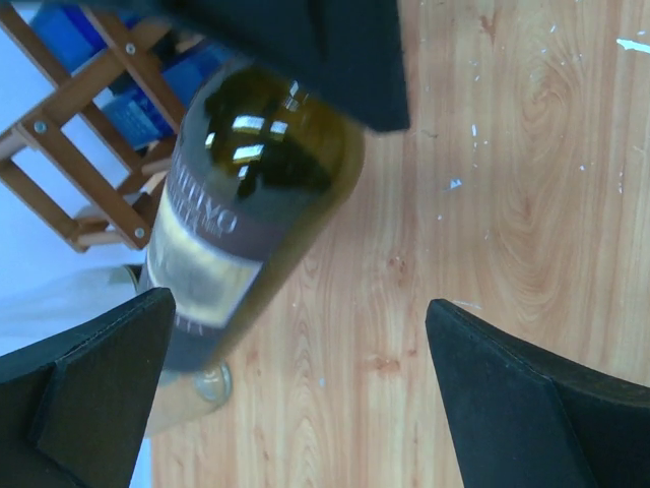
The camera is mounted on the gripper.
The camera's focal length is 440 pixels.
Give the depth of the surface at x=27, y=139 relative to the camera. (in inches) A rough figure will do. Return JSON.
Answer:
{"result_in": 12}
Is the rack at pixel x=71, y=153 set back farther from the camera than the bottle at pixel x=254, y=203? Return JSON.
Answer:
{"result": true}
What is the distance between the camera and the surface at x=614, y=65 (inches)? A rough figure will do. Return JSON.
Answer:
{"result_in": 11}
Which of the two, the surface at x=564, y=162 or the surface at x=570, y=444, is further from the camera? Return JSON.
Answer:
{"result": "surface at x=564, y=162"}
